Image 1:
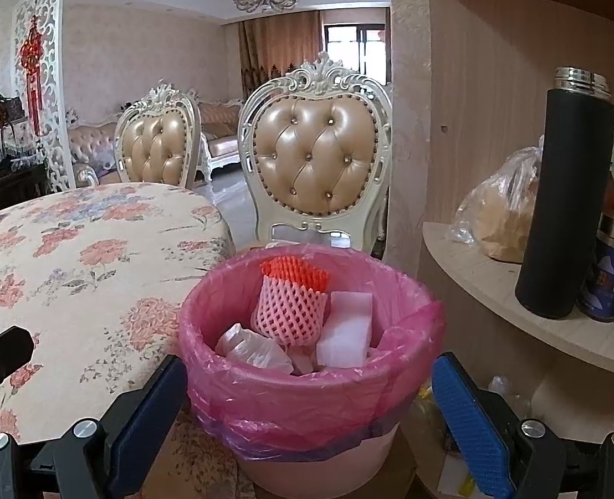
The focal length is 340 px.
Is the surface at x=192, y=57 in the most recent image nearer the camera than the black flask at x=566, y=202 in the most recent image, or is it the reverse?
black flask at x=566, y=202 in the most recent image
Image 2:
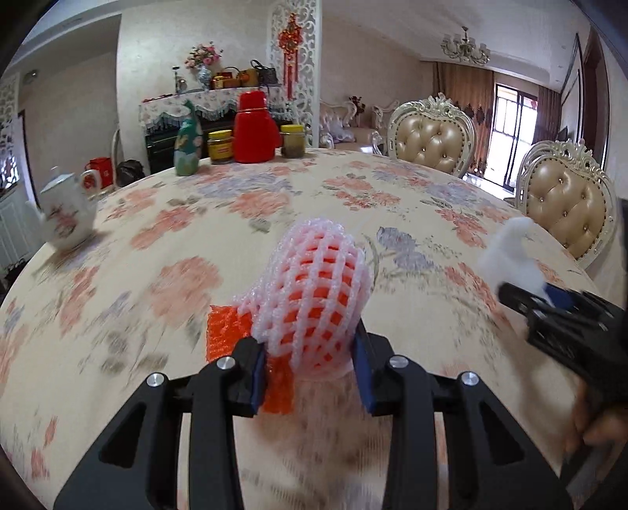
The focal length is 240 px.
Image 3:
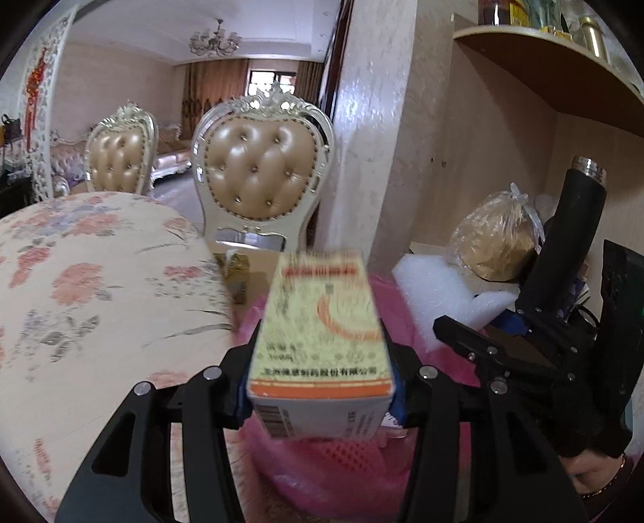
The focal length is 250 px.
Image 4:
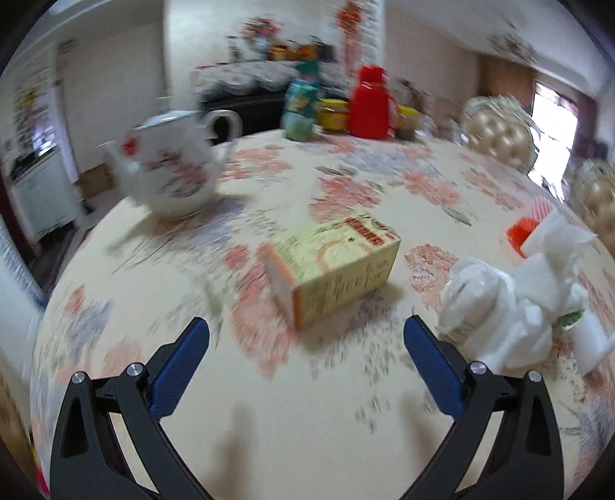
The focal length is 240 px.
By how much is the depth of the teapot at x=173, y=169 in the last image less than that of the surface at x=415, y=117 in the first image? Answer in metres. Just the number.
0.188
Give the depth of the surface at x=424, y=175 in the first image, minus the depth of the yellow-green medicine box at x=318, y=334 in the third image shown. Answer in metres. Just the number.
0.361
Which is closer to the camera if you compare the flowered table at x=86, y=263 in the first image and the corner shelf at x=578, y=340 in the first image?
corner shelf
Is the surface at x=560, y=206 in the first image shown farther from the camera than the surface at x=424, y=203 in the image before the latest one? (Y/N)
N
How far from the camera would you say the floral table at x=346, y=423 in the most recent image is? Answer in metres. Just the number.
0.118
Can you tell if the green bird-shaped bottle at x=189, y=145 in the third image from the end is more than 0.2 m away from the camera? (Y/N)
Y
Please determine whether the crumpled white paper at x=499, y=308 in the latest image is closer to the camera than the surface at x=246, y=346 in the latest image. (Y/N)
Y
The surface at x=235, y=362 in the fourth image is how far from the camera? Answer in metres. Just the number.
0.151
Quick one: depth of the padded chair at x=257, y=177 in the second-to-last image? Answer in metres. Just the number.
0.805
